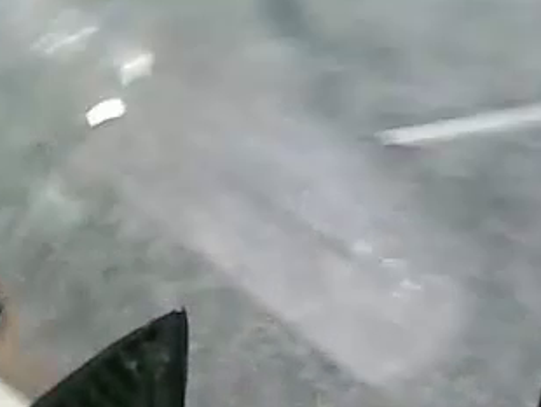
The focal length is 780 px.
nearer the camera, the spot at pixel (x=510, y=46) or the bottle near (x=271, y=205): The spot at pixel (x=510, y=46).
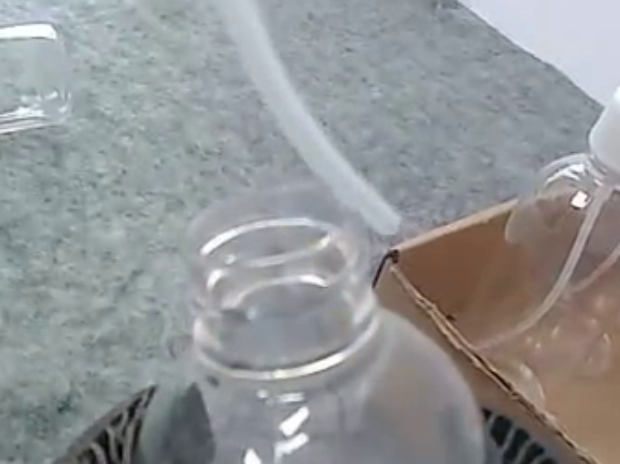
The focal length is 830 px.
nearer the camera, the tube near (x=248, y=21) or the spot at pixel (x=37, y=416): The spot at pixel (x=37, y=416).
